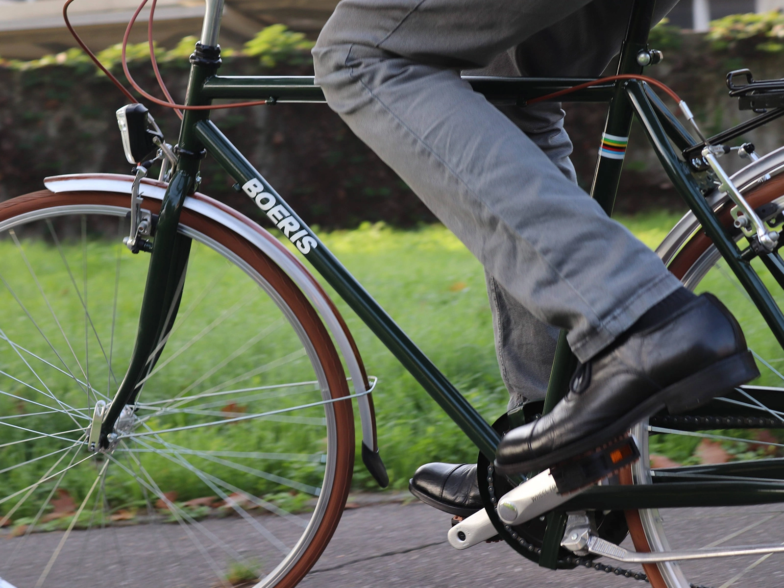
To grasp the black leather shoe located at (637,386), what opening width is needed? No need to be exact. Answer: 0.1 m.
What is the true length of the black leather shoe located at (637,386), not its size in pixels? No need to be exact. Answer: 0.3 m.
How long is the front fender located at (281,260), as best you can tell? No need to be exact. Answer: 0.6 m.
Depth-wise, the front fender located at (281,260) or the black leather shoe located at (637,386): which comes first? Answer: The black leather shoe.
